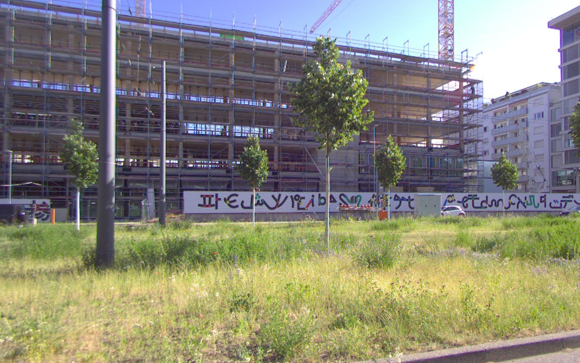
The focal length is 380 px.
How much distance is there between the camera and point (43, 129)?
38.6 meters

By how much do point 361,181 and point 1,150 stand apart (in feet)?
124

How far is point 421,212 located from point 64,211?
33407 millimetres

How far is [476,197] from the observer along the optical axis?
140 feet

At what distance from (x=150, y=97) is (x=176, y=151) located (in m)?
8.04

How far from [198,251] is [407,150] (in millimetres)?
45396

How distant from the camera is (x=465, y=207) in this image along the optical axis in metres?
38.0

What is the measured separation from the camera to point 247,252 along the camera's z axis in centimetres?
818

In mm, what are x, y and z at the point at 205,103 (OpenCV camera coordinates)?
(-9502, -8471, 44128)

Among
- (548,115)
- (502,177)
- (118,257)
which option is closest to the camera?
(118,257)

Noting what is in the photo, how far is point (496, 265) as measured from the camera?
262 inches

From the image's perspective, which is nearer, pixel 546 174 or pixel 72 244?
pixel 72 244

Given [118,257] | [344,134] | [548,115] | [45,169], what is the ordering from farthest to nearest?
1. [548,115]
2. [45,169]
3. [344,134]
4. [118,257]

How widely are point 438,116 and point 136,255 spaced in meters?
50.6

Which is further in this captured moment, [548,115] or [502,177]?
[548,115]

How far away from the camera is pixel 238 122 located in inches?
2089

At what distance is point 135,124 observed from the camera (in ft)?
139

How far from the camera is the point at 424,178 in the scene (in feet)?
167

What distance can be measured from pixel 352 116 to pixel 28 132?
137 ft

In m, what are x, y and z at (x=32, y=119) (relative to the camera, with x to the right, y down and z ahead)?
(-25.84, -5.98, 40.26)

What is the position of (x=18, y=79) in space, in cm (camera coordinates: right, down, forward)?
(-2699, -974, 4004)

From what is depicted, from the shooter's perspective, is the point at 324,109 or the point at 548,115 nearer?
the point at 324,109

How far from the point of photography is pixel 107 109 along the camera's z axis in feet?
28.4
